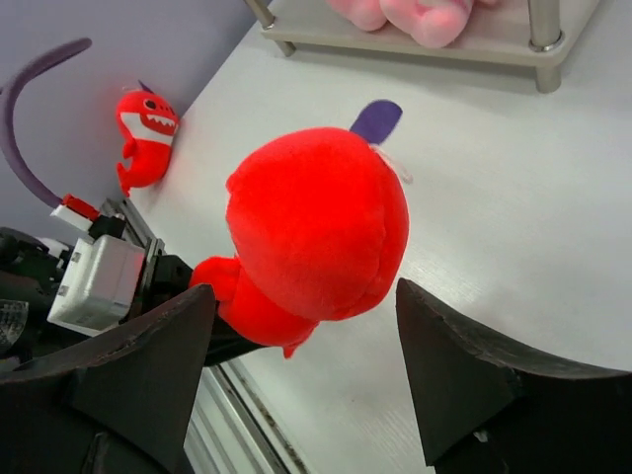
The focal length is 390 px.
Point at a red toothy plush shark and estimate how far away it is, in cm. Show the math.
Pixel: (148, 120)
Edges: (147, 88), (147, 186)
Size in pixels = 186 − 88 = 98 px
Physical size ≈ 19.5 cm
Distance = focal length × physical size ÷ size in pixels = 390 × 19.5 ÷ 98 = 77.6 cm
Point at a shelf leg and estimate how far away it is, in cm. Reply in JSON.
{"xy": [269, 19], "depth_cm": 65.5}
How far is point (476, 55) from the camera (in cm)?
42.5
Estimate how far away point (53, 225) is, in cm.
82.4
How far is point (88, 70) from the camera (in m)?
0.719
